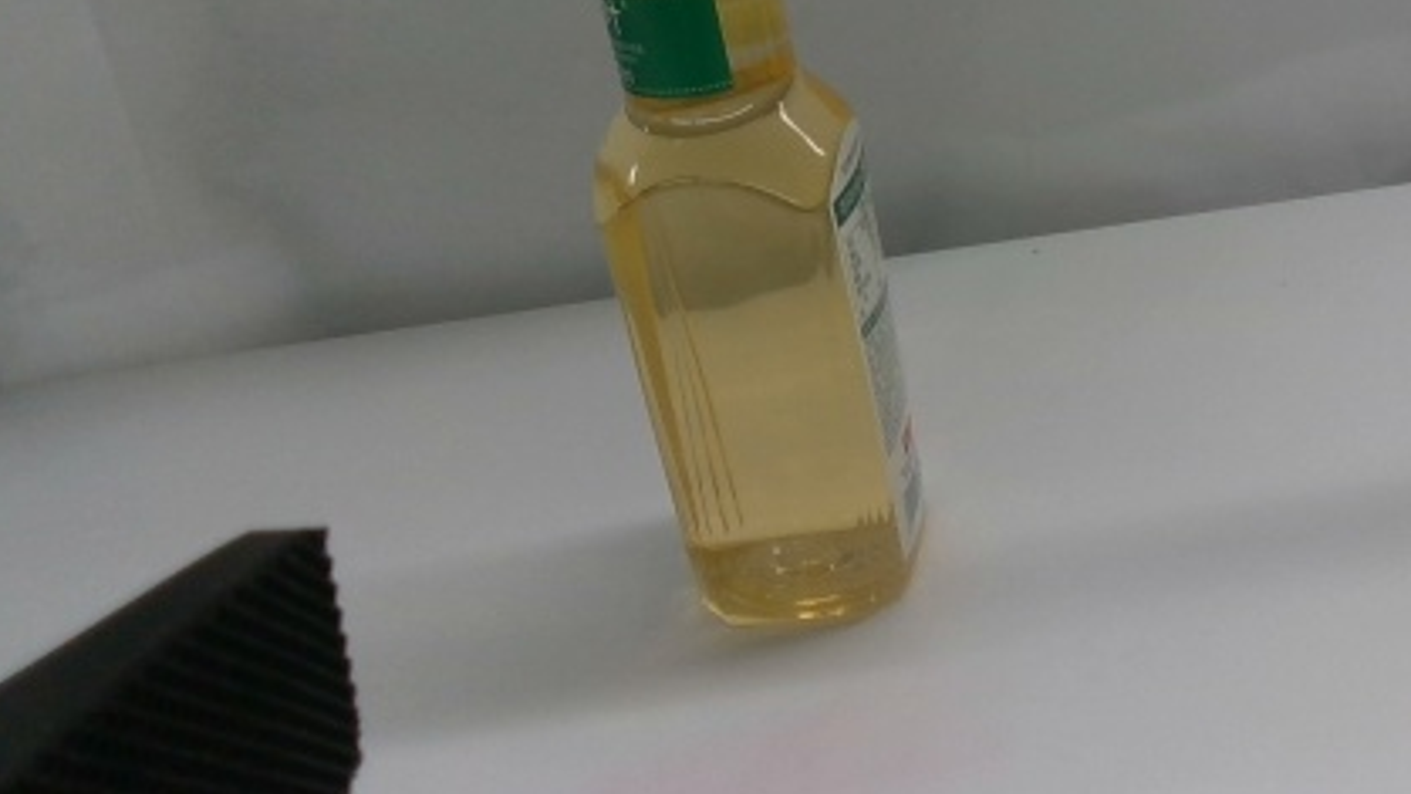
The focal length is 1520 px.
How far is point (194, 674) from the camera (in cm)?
9.7
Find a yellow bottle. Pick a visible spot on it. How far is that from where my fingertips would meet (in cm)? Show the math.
Where the fingertips would meet: pixel (1000, 639), depth ≈ 11.9 cm
Yellow bottle: pixel (747, 238), depth ≈ 33.7 cm
Forward = object depth - fingertip depth = 33.7 - 11.9 = 21.8 cm
Right of the fingertips ≈ -4.2 cm
Down from the fingertips ≈ -3.0 cm
Distance = √(forward² + right² + down²) = √(21.8² + (-4.2)² + (-3.0)²) = 22.4 cm
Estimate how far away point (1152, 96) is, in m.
0.591
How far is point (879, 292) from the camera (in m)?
0.375
